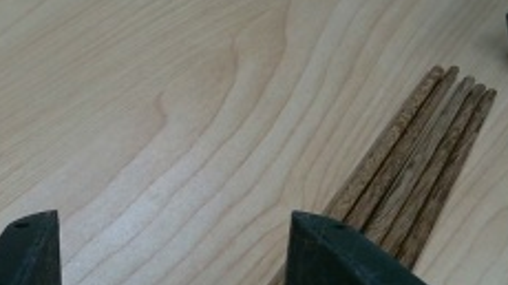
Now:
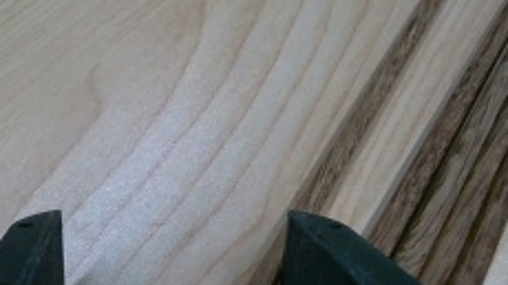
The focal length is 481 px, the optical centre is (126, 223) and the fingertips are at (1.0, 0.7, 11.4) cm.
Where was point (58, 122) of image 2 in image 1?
[137, 127]
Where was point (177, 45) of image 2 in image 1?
[219, 84]
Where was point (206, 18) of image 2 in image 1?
[239, 68]
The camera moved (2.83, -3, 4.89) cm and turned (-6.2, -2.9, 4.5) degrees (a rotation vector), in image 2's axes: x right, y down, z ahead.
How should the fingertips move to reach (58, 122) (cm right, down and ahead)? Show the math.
In image 1: (137, 127)
Lens distortion: small
Without the rotation = (137, 127) rotated by (6.2, 2.9, -4.5) degrees = (152, 70)
Disparity in x = 152 - 58 = 94 px
Pixels from centre = 152 - 126 = 26 px
Depth = (focal length * move right - pixels from centre * move ahead) / disparity = (481 * 2.83 - 26 * 4.89) / 94 = (1361.23 - 127.14) / 94 = 1234.09 / 94 = 13.1 cm
Right of the camera = (x - centre x) * depth / focal length = (58 - 126) * 13.1 / 481 = -1.9 cm
Down from the camera = (y - centre y) * depth / focal length = (122 - 223) * 13.1 / 481 = -2.8 cm
From the fingertips = (right, down, depth) - fingertips = (-1.9, -2.8, 13.1) - (1.0, 0.7, 11.4) = (-2.9, -3.5, 1.7) cm
Between the fingers? no
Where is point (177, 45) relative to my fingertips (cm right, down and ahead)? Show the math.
In image 1: (219, 84)
Lens distortion: small
Without the rotation = (219, 84) rotated by (6.2, 2.9, -4.5) degrees = (235, 15)
Disparity in x = 235 - 177 = 58 px
Pixels from centre = 235 - 126 = 109 px
Depth = (focal length * move right - pixels from centre * move ahead) / disparity = (481 * 2.83 - 109 * 4.89) / 58 = (1361.23 - 533.01) / 58 = 828.22 / 58 = 14.3 cm
Right of the camera = (x - centre x) * depth / focal length = (177 - 126) * 14.3 / 481 = 1.5 cm
Down from the camera = (y - centre y) * depth / focal length = (45 - 223) * 14.3 / 481 = -5.3 cm
From the fingertips = (right, down, depth) - fingertips = (1.5, -5.3, 14.3) - (1.0, 0.7, 11.4) = (0.5, -6.0, 2.9) cm
Between the fingers? no
